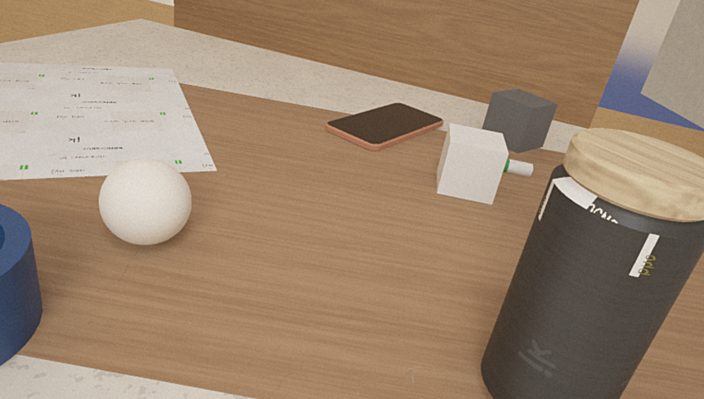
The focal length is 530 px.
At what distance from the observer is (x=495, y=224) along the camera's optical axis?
1.496 feet

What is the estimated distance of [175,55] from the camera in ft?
2.477

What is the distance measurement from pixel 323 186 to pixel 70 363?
0.829 ft

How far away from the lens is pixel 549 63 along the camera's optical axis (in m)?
0.841

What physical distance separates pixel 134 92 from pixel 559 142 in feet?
1.724

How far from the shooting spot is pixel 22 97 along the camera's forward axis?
0.532 meters

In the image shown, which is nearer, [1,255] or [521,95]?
[1,255]

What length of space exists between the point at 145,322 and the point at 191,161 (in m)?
0.206

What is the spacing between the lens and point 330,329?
309 mm

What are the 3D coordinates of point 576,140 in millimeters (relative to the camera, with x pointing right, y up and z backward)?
(97, 25, -227)

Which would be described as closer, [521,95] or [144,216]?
[144,216]

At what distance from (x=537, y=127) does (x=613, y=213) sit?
0.436 meters

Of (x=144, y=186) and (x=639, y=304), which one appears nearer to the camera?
(x=639, y=304)

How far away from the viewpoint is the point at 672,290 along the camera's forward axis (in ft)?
0.719

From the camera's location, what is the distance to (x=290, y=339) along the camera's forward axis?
297 mm

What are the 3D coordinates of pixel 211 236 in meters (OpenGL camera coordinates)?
(-0.100, -0.026, -0.373)

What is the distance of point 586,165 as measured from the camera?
0.215 m
